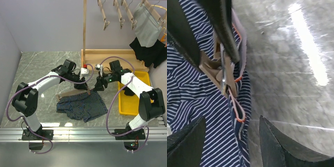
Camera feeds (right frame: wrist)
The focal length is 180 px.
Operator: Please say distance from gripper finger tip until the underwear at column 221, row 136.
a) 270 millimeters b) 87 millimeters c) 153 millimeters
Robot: c
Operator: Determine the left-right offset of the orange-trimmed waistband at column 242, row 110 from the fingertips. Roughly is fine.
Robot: Right 9 millimeters.
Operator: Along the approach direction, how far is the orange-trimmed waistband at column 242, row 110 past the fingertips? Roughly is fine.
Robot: 13 millimeters.
